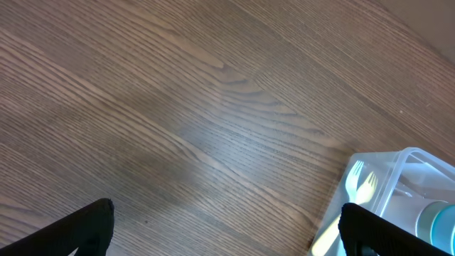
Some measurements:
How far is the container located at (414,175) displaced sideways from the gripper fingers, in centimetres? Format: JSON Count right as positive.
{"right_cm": 27.6}
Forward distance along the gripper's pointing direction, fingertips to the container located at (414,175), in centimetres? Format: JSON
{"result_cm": 20.3}
